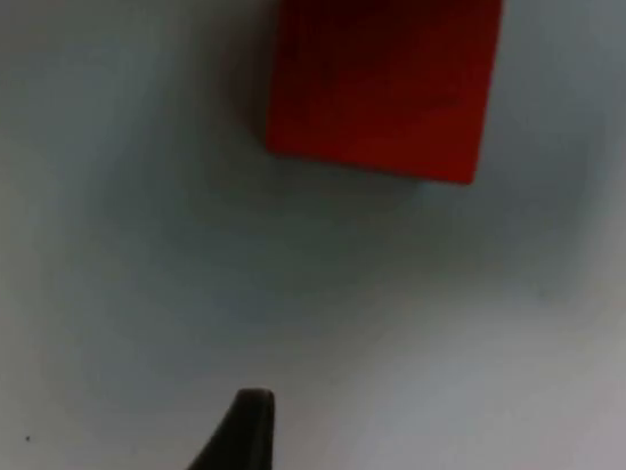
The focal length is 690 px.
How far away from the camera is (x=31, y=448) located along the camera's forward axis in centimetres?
20.9

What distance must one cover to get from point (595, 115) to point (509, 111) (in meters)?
0.026

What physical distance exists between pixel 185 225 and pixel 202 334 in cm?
3.4

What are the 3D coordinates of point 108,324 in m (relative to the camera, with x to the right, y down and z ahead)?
(-0.061, 0.027, 0.208)

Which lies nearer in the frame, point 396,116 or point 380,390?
point 396,116

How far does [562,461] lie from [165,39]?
0.176 meters

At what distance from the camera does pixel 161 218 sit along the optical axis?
20.7cm

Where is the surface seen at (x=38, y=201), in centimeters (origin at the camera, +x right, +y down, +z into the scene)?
(-8.1, -1.0, 20.5)

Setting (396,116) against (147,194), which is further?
(147,194)

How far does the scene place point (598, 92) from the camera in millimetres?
213

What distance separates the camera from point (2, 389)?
0.680ft

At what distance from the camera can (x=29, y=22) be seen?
203 millimetres

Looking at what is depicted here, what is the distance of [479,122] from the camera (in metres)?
0.153

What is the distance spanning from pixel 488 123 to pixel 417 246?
0.042 metres

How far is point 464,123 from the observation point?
15.3 cm

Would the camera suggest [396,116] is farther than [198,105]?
No

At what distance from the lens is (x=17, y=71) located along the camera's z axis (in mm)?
203

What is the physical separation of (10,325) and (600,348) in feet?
0.586

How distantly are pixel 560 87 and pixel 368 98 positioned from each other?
0.283ft

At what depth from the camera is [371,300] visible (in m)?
0.212

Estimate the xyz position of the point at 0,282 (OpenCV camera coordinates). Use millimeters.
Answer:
(-93, 14, 206)
